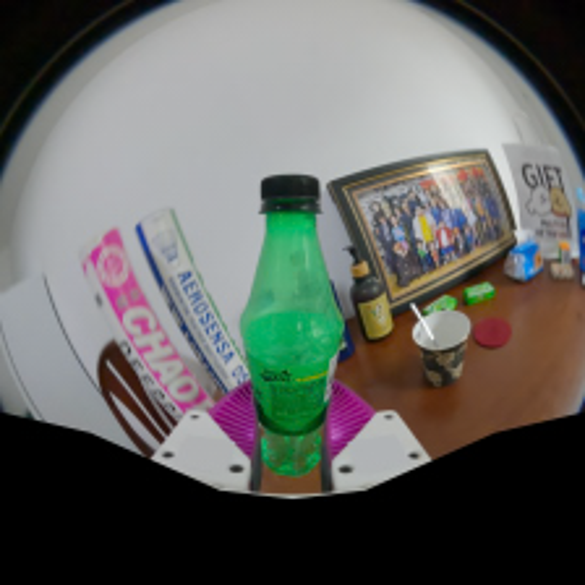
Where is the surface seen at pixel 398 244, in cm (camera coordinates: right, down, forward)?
(25.2, -11.4, 49.9)

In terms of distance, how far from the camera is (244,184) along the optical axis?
0.52 metres

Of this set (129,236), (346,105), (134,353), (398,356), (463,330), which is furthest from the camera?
(129,236)

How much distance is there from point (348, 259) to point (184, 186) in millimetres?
480

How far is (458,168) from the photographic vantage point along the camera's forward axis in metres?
0.45

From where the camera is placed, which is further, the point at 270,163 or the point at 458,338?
the point at 270,163

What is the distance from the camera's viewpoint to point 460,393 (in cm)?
24.4

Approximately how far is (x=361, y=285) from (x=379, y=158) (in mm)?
362

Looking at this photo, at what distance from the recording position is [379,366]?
395mm

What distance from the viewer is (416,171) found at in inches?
18.21

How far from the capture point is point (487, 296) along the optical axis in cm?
37.7

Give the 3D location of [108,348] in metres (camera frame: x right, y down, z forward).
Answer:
(-0.564, 0.174, 0.505)

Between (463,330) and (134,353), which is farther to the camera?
(463,330)

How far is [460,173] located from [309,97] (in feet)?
1.57

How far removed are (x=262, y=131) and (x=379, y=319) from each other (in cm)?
53.4

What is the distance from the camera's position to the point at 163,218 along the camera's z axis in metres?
0.28

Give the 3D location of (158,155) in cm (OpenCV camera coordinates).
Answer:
(-38.5, -38.9, 47.5)

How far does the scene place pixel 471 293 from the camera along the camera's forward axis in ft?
1.33

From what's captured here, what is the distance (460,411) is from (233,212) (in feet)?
2.04

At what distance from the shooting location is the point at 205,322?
308 millimetres

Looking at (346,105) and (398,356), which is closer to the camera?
(398,356)

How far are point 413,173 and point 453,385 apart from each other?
495 millimetres

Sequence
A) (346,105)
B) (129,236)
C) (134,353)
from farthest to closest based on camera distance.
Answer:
(129,236), (346,105), (134,353)
